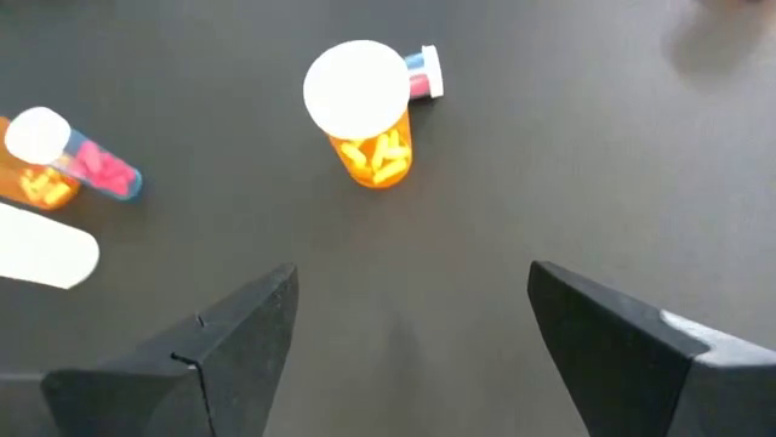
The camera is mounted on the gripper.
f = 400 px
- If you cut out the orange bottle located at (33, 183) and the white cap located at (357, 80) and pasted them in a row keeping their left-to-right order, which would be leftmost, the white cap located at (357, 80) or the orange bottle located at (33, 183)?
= the orange bottle
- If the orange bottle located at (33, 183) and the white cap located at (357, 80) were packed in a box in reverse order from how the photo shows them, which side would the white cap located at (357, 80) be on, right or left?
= left
